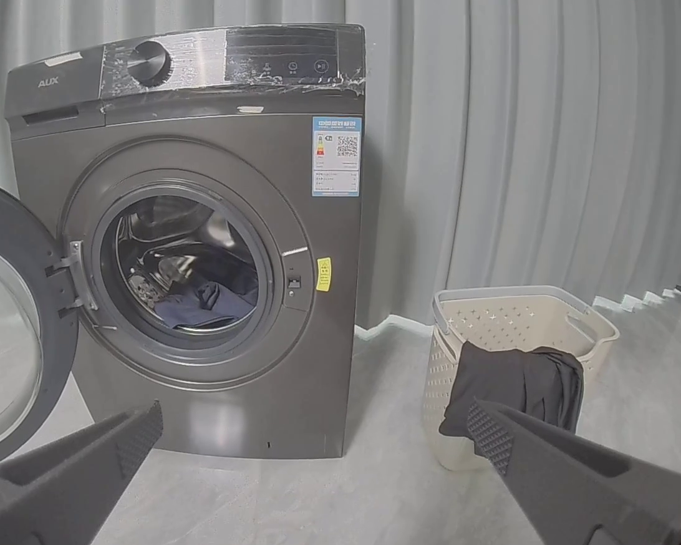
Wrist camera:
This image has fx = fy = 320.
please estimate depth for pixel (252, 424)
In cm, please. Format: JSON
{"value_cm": 61.8}
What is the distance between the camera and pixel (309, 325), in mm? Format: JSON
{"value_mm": 530}
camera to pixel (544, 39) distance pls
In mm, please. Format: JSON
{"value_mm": 843}
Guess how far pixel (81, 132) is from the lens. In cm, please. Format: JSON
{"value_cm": 36.1}
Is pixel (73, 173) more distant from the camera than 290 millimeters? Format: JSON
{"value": true}
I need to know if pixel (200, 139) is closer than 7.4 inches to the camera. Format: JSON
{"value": false}
